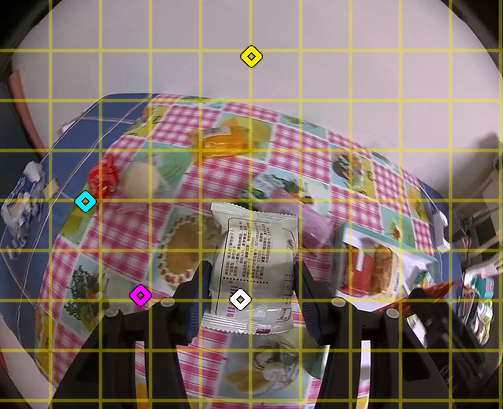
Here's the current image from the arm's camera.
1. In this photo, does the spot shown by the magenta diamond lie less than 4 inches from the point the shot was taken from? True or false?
false
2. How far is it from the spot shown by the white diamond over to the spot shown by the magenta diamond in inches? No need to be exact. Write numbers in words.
seven inches
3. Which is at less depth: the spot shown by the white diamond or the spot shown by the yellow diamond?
the spot shown by the white diamond
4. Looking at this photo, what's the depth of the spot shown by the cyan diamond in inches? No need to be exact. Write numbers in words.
ten inches
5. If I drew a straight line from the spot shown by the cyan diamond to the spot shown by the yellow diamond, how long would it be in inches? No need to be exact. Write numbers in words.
seventeen inches
